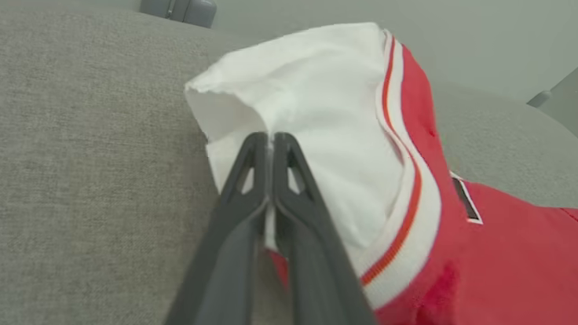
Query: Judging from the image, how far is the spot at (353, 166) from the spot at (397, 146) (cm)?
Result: 2.8 cm
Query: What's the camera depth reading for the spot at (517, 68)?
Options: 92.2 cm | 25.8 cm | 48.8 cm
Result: 92.2 cm
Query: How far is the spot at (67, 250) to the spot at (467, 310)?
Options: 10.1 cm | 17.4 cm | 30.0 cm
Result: 17.4 cm
